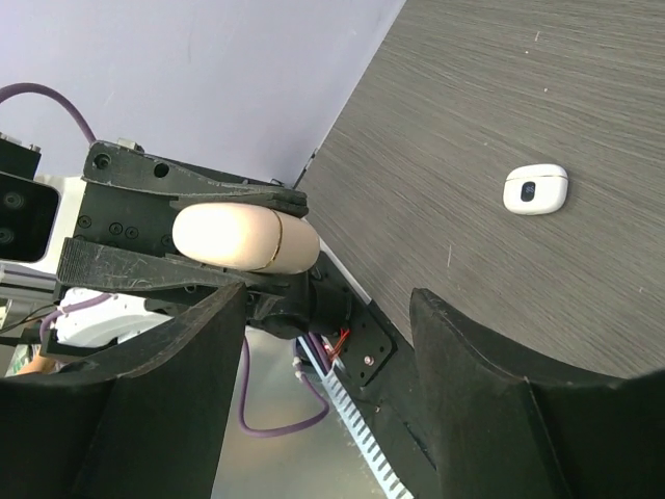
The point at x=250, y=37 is 14.8 centimetres above the work surface.
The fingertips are 26.5 centimetres off the work surface.
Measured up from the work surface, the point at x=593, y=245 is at 0.0 centimetres.
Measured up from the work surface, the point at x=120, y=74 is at 27.9 centimetres.
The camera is 36.4 centimetres above the work surface.
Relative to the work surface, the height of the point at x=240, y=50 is 15.3 centimetres.
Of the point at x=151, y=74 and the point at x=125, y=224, the point at x=151, y=74 is lower.
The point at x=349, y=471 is 0.0 centimetres above the work surface.
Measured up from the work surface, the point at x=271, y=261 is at 29.0 centimetres.
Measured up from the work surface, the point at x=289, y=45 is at 9.1 centimetres.
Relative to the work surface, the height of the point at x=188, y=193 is 30.0 centimetres.
